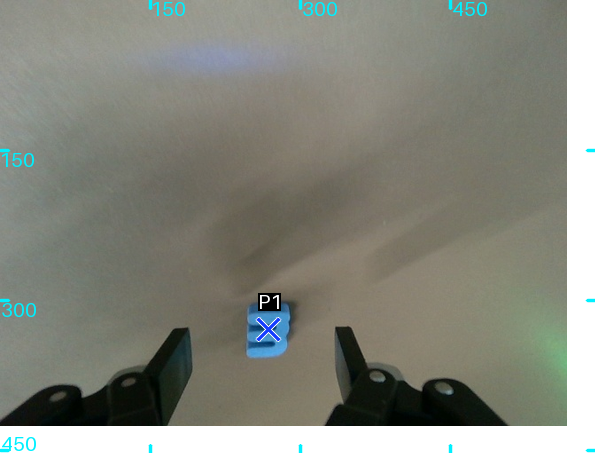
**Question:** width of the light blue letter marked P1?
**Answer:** 1.0 inches, roughly.

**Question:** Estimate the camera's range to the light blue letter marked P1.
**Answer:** Its depth is about 7.8 inches.

